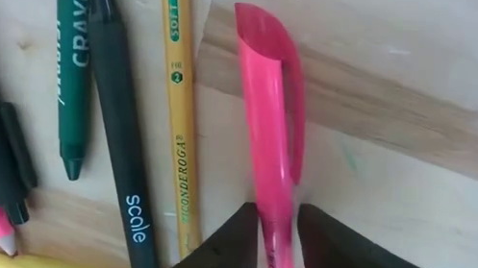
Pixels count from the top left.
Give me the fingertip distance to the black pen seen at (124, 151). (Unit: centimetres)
5.5
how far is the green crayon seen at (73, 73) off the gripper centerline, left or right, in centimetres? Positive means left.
5.9
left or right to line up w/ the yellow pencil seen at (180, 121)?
left
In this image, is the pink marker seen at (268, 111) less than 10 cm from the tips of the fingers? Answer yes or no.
Yes
